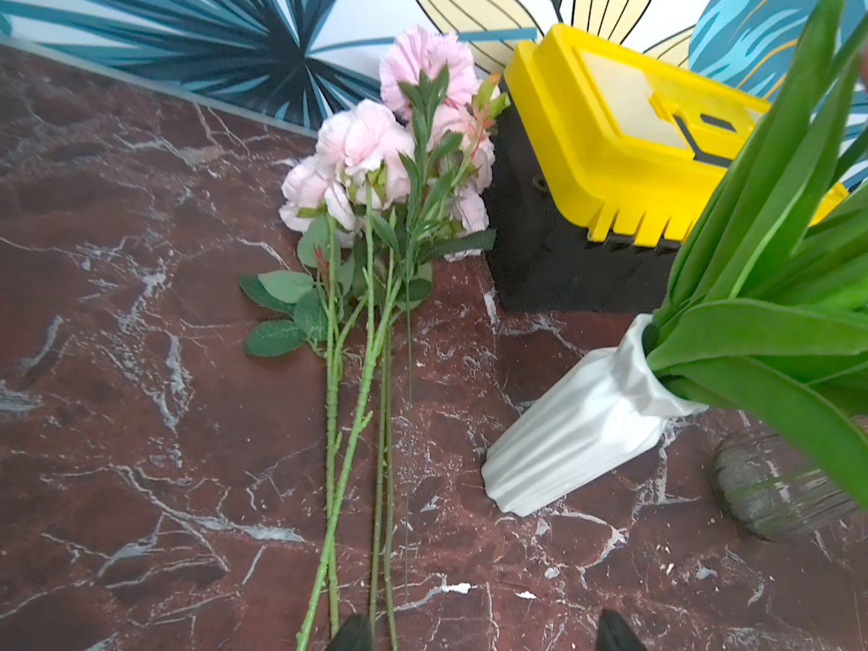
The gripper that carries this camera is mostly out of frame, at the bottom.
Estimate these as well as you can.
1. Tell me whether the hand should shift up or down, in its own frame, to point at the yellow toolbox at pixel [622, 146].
up
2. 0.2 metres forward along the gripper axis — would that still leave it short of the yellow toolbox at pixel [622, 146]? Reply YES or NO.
YES
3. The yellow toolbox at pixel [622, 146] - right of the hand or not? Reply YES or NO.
YES
